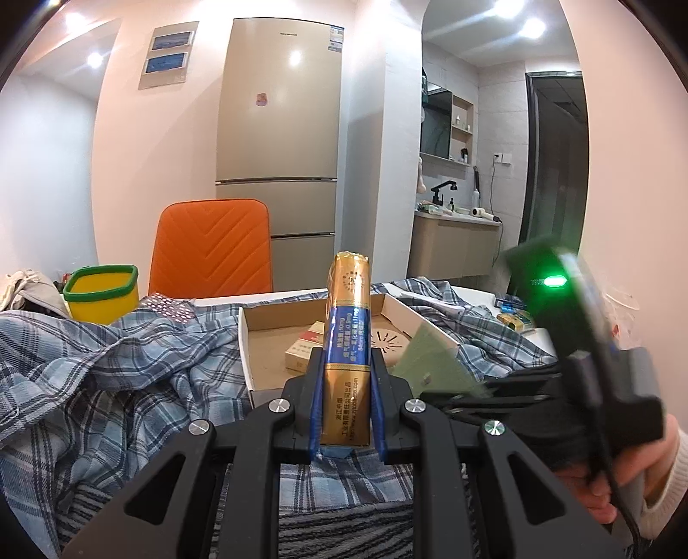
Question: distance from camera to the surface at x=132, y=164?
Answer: 106.9 cm

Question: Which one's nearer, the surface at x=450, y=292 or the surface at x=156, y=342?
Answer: the surface at x=156, y=342

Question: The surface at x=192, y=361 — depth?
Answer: 26.7 cm

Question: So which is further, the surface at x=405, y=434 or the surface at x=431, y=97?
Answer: the surface at x=431, y=97

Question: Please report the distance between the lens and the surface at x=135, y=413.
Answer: 16.9 cm

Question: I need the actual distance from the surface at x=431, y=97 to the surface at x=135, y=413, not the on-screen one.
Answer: 222.8 cm

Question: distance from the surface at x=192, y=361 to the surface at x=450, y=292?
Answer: 47.8 cm

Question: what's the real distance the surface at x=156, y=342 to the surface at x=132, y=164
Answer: 152.8 cm

